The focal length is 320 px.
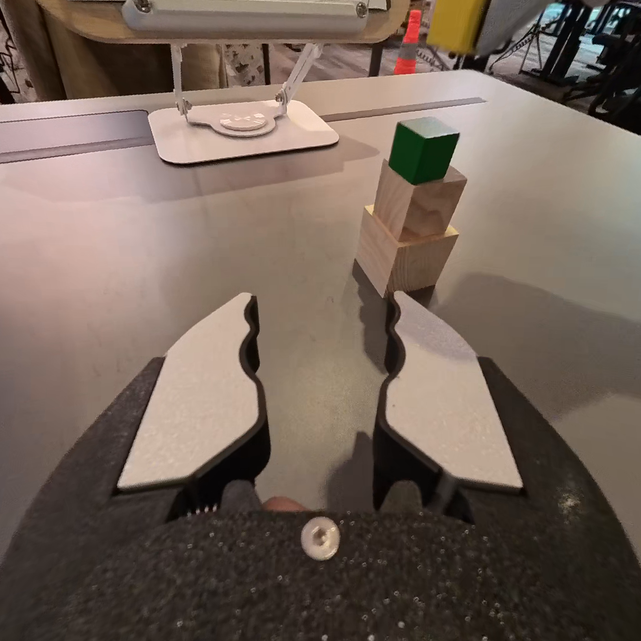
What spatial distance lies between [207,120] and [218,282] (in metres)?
0.294

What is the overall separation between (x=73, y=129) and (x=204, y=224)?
27.1 cm

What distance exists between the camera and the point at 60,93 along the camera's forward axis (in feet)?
3.681

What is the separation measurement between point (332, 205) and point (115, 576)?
31.9 cm

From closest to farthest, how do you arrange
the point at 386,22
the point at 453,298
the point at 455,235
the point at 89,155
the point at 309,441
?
the point at 309,441 < the point at 455,235 < the point at 453,298 < the point at 386,22 < the point at 89,155

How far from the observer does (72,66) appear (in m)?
1.004

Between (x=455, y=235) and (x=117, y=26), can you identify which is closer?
(x=455, y=235)

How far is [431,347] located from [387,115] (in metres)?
0.519

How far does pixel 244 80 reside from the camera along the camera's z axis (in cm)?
202.4

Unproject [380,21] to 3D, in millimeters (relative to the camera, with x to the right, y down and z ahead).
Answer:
(62, -309, 323)

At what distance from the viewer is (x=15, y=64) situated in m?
2.067

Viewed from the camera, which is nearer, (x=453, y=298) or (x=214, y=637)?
(x=214, y=637)

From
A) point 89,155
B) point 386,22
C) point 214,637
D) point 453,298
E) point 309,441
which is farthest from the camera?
point 89,155

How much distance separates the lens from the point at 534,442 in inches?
2.64

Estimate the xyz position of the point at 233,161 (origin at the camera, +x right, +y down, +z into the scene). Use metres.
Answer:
(-0.100, -0.186, 0.370)

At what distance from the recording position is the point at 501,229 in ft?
1.025

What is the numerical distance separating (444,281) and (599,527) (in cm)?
22.6

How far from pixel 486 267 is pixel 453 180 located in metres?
0.115

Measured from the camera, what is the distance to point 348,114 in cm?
48.4

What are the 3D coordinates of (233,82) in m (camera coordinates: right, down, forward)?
(-0.558, -1.549, 2.059)

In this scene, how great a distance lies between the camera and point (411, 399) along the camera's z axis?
77 millimetres

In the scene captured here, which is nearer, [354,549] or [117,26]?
[354,549]

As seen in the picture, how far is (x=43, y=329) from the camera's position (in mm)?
212
